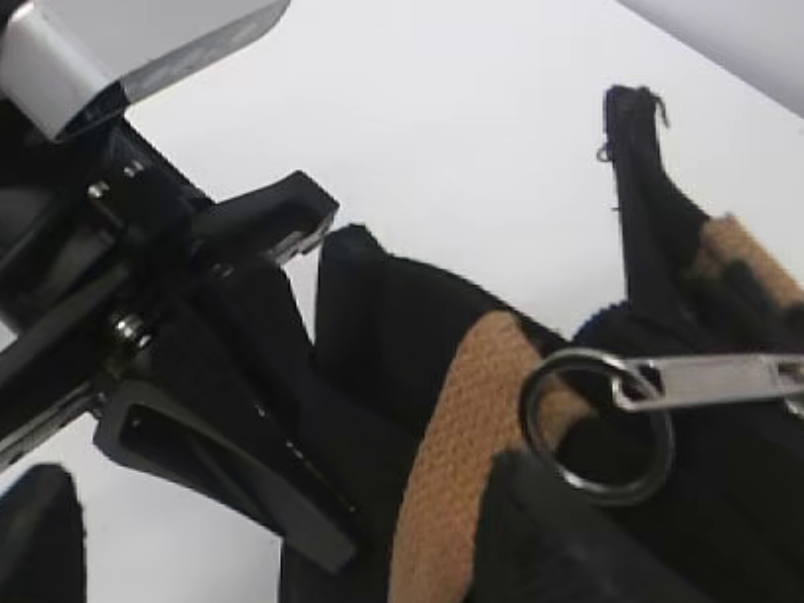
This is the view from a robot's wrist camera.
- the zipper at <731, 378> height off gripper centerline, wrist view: up by 0.8 cm
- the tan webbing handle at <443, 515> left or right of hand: right
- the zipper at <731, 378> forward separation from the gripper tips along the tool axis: 2.7 cm
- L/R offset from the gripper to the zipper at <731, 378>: right by 6.7 cm
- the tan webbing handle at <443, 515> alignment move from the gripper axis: right by 3.1 cm, then down by 3.2 cm
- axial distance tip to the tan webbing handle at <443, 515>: 5.1 cm
